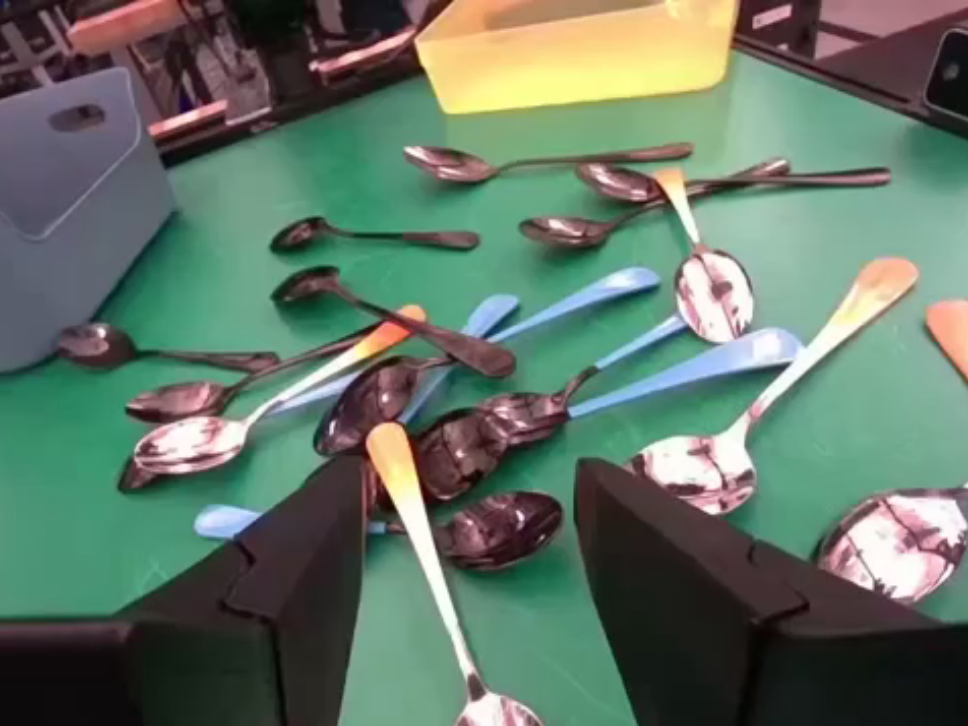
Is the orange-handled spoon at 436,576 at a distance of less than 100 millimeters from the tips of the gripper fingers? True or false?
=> false
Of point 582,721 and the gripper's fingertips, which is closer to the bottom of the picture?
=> point 582,721
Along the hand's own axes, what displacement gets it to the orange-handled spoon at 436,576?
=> left by 1 millimeter, down by 100 millimeters and forward by 109 millimeters
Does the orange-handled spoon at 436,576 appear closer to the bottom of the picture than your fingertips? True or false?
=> true
